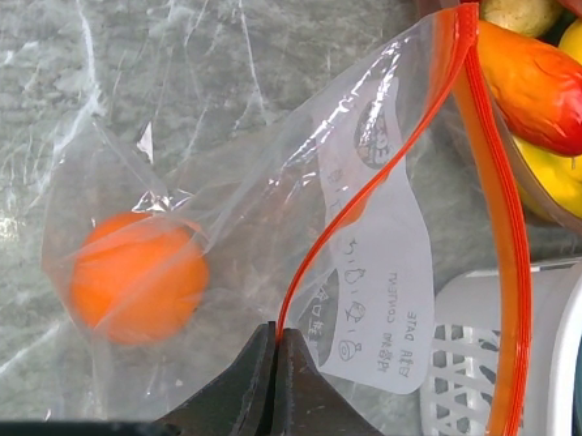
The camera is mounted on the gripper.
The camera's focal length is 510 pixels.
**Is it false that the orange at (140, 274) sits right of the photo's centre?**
yes

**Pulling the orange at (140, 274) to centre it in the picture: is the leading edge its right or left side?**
right

